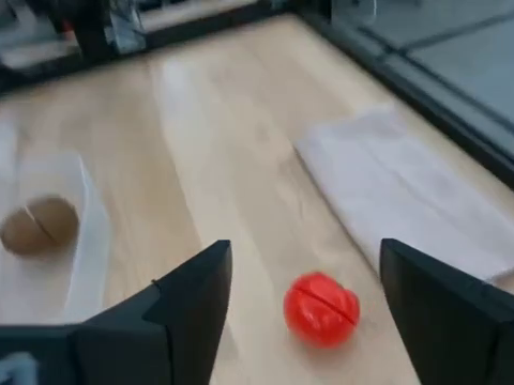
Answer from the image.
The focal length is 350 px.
Prompt: Which one, the brown kiwi or the small red tomato @ (320, 304), is not the leftmost of the two?
Response: the small red tomato

Prompt: Going from the bottom of the image toward the top, which do you get to later: the brown kiwi or the small red tomato @ (320, 304)?
Response: the brown kiwi

Prompt: If every pixel's x is replaced by image width minus x, does the small red tomato @ (320, 304) then sit to the right or left of the brown kiwi?
Response: left

Prompt: Cropping away the upper part of the picture bit by bit, which of the small red tomato @ (320, 304) or the brown kiwi is the last to remain?
Response: the small red tomato

